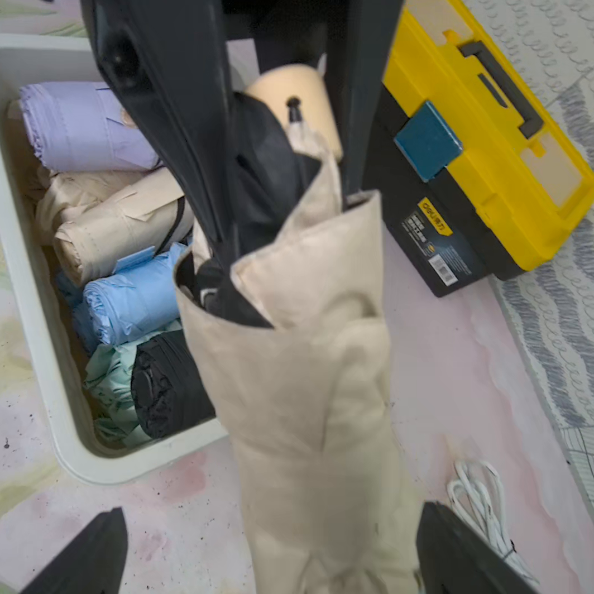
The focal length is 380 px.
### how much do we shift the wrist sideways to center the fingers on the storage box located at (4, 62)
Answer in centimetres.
19 cm left

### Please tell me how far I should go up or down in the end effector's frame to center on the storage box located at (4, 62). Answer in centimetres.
12 cm up

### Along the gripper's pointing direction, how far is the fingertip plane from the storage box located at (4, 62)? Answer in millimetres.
244 mm

